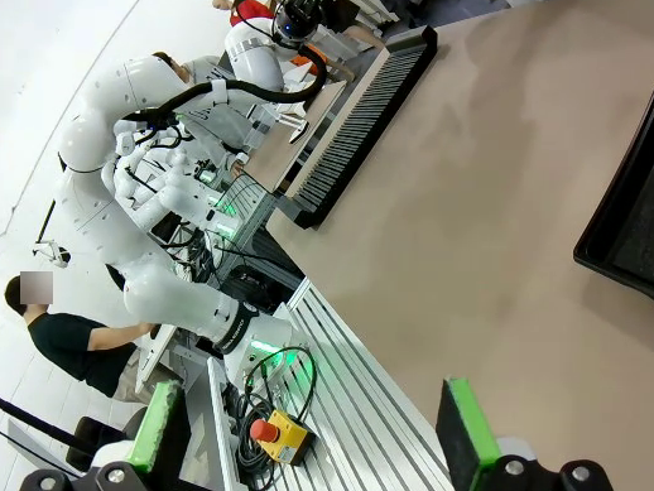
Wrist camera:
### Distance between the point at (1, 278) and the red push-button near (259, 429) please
442.0 centimetres

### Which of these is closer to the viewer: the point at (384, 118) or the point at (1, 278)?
The point at (384, 118)

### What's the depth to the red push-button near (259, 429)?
76.2 centimetres

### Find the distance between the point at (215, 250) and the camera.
211.9 centimetres

